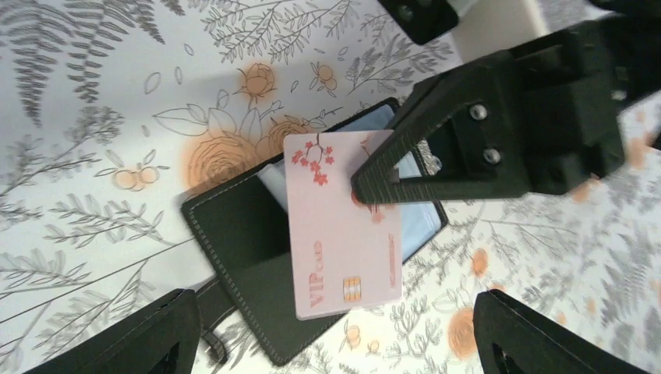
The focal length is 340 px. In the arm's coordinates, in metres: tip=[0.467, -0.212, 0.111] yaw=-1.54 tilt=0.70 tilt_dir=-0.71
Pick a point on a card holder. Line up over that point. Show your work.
Card holder: at (235, 216)
Going straight down, the gripper lands at: (250, 261)
Gap right in the image: about -0.008 m
Gap up in the image: about 0.024 m
Image right, in the arm's axes = (cos(yaw), sin(yaw)) = (cos(-1.54), sin(-1.54)) = (0.031, -1.000)
Image up, in the arm's axes = (-sin(yaw), cos(yaw)) = (1.000, 0.031)
Move = gap right * image right + gap up * image up = -0.008 * (0.031, -1.000) + 0.024 * (1.000, 0.031) = (0.024, 0.009) m
Goal = tip + move = (0.467, -0.212) + (0.024, 0.009) = (0.491, -0.203) m
Distance to move = sqrt(0.024^2 + 0.009^2) = 0.026 m
Already lined up (within 0.02 m)? 0.026 >= 0.02, so no
